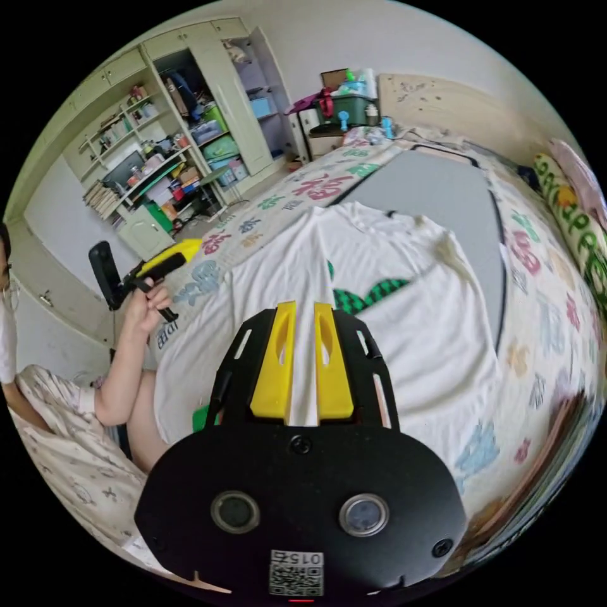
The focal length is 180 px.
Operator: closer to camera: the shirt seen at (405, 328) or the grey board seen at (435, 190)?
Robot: the shirt
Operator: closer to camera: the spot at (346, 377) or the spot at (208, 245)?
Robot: the spot at (346, 377)
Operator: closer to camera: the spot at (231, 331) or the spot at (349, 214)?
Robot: the spot at (231, 331)
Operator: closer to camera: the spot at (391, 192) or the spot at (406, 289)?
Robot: the spot at (406, 289)
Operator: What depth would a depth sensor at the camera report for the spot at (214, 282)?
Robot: 20.9 inches
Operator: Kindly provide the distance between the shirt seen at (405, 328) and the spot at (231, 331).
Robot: 14.3 inches
